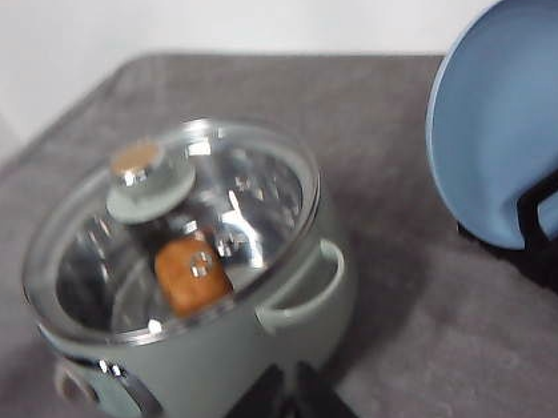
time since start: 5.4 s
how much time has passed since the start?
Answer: 5.4 s
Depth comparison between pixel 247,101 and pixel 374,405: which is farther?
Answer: It's pixel 247,101.
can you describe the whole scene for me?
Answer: a pale green pot with a clear lid sits on a grey cloth-like surface, and an orange-brown block-like item can be seen through the glass. a blue plate stands upright on the right in something black, with a white background behind. the image is a bit blurry, and dark gripper tips poke in at the bottom.
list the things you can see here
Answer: pot, glass lid, orange-brown object, blue plate, black holder, gripper tips
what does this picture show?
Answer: a pale green pot with a glass lid and an orange-brown object inside, sitting on a grey surface near an upright blue plate.
